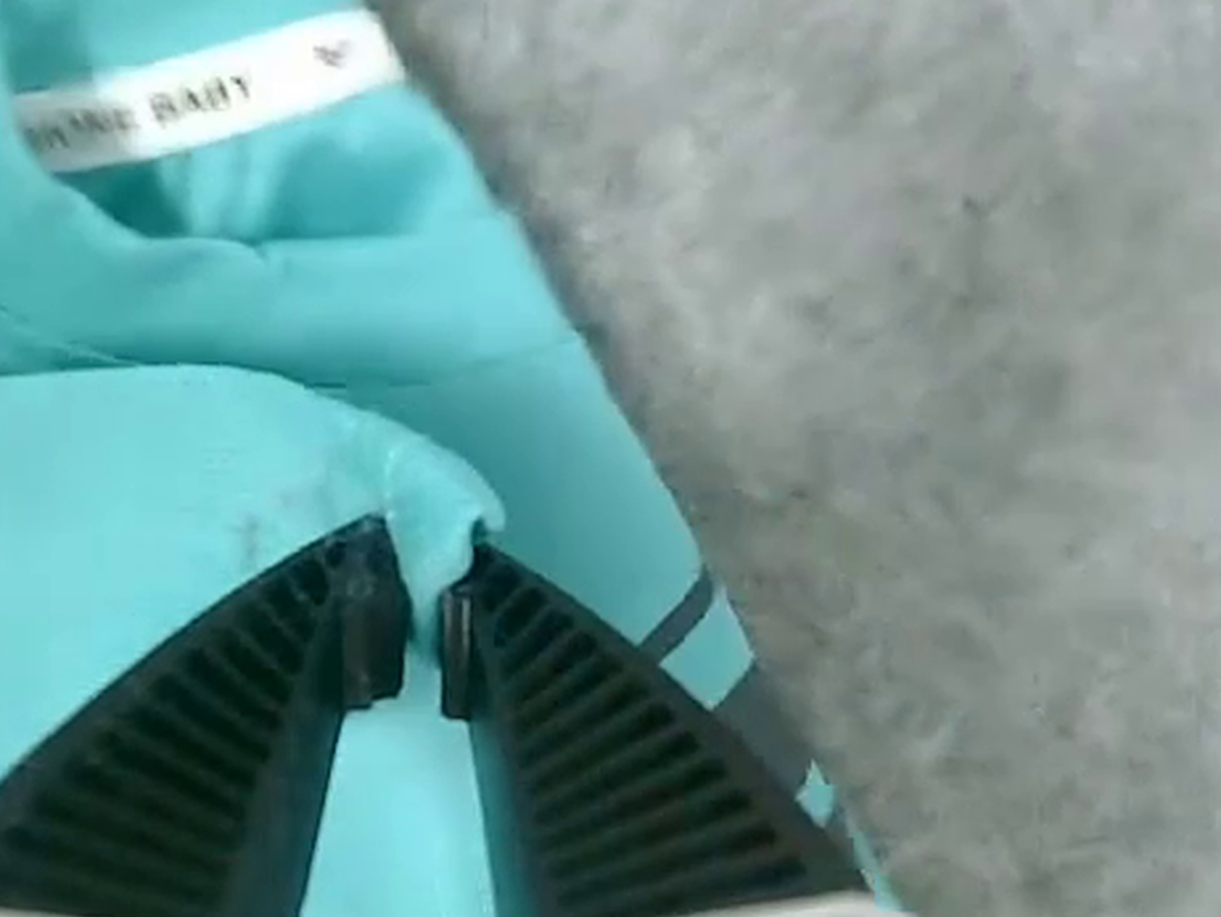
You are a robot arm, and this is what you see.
> Grasp planning: width of the collar label seen at [196, 88]?
12 mm
> Estimate the camera's range to the teal cloth seen at [107, 495].
154 mm
> Measure longest side of the collar label seen at [196, 88].
52 mm
> Give me the range from the camera to the collar label seen at [196, 88].
156 mm
